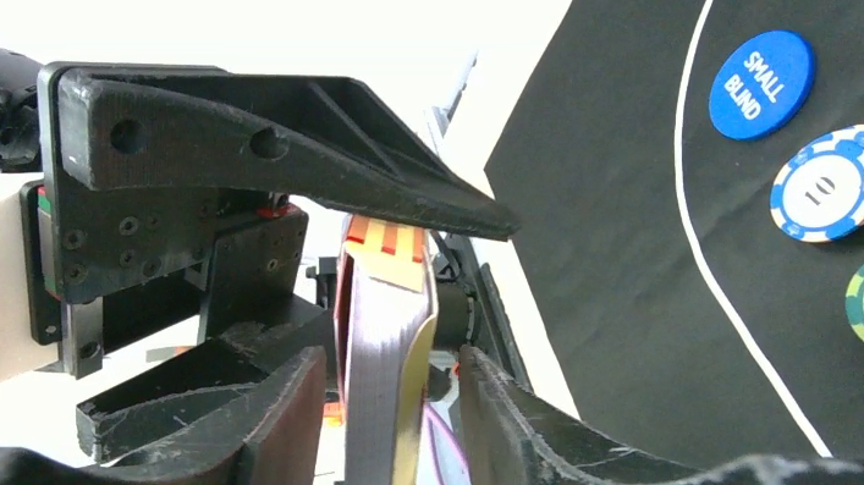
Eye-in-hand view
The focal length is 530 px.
Should the hand be moved left or right to match up with the blue button disc at <766, 75>?

For alignment with the blue button disc at <766, 75>, the direction of travel is right.

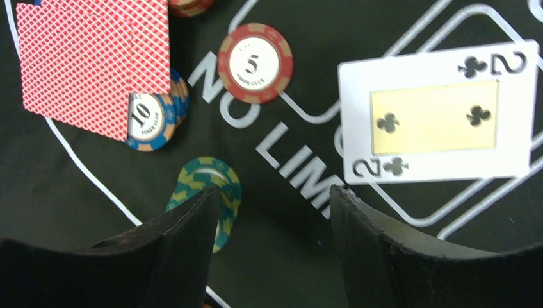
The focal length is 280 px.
Should the hand be moved left or right to match up with the playing card at <438, 106>?

For alignment with the playing card at <438, 106>, the direction of travel is right.

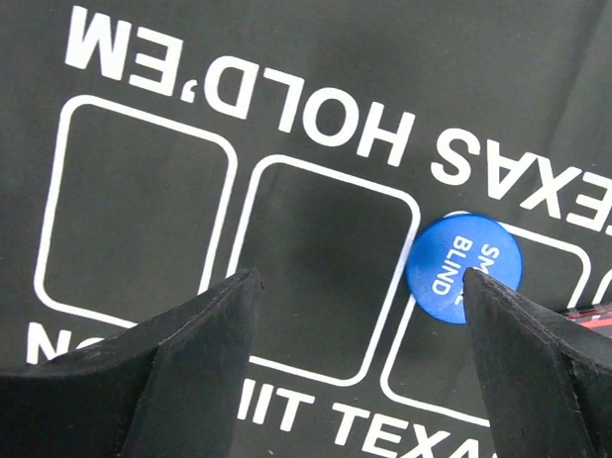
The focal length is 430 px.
Should the hand be moved left or right to match up with the blue button disc at <465, 240>?

For alignment with the blue button disc at <465, 240>, the direction of travel is right.

